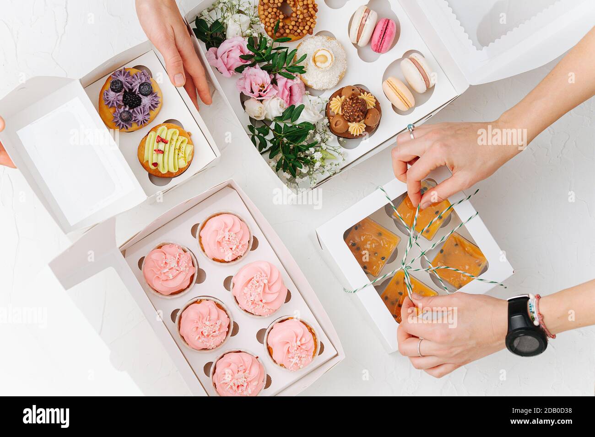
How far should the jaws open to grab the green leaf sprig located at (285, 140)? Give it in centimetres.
About 6.7cm

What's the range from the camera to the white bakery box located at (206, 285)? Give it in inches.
About 30.2in

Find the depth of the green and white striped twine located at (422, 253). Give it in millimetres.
About 701mm

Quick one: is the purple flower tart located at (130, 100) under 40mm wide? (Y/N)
N

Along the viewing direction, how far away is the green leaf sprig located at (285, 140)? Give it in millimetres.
About 764mm

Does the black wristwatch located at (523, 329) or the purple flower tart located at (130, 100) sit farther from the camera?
The purple flower tart

